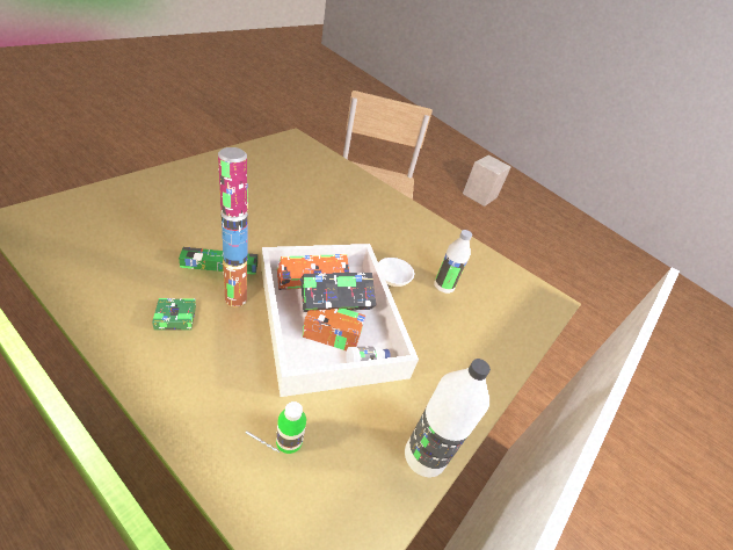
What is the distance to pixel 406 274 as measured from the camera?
49.21 inches

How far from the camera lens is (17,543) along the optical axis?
1.300 metres

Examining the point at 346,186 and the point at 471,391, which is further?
the point at 346,186

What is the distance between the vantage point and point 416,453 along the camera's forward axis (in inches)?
31.99

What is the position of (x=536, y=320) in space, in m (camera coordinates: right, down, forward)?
(0.486, 0.131, 1.229)

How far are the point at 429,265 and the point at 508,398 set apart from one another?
1.537 ft

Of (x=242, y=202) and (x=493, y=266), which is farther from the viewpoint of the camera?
(x=493, y=266)

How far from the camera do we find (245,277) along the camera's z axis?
101.5 cm

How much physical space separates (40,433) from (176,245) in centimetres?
97.9

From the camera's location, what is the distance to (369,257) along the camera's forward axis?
1.192 metres

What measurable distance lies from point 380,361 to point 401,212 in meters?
0.709

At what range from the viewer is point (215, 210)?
132.4 centimetres

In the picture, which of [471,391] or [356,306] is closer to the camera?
[471,391]

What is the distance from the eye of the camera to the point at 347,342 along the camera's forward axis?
3.289ft

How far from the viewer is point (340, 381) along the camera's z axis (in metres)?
0.929

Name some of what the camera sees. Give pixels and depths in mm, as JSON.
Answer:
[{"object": "box", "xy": [307, 263], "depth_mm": 1066}, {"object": "can", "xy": [234, 239], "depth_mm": 920}]

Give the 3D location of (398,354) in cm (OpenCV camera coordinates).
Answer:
(7.6, 19.0, 102.9)

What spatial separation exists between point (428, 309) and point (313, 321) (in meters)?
0.353
